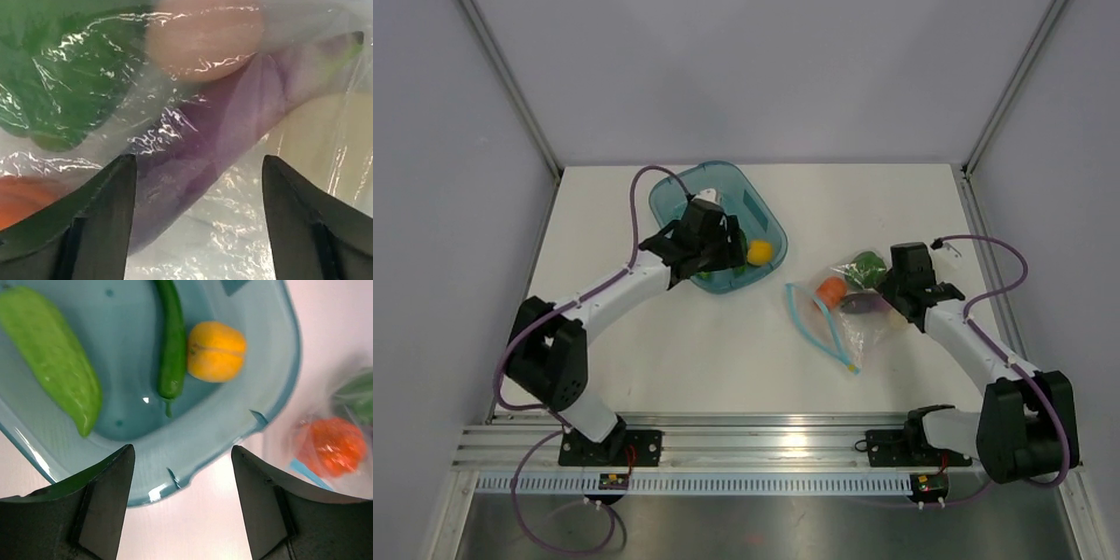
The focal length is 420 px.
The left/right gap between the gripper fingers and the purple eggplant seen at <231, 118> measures 14 mm right.
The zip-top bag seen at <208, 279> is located 117 mm from the end effector's fingertips.
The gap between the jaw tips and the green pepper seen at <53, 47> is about 81 mm.
